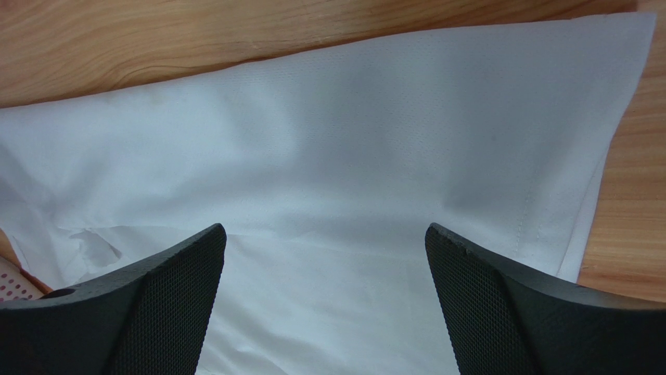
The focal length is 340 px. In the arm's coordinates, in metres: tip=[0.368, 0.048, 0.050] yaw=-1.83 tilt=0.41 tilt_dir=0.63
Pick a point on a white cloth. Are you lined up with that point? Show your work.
White cloth: pixel (329, 147)
Spot straight below the gripper: (351, 179)
Gap right in the picture ≈ -0.012 m
Gap up in the picture ≈ 0.017 m
Picture right, in the arm's axes = (cos(yaw), sin(yaw)) = (cos(-1.83), sin(-1.83)) = (-0.256, -0.967)
Picture up, in the arm's axes = (-sin(yaw), cos(yaw)) = (0.967, -0.256)
Move = gap right × picture right + gap up × picture up = -0.012 × (-0.256, -0.967) + 0.017 × (0.967, -0.256) = (0.020, 0.007) m
Target = tip + move = (0.368, 0.048) + (0.020, 0.007) = (0.388, 0.055) m
Length of the move = √(0.020² + 0.007²) = 0.021 m
Lined up (within 0.02 m)? 0.021 ≥ 0.02, so no
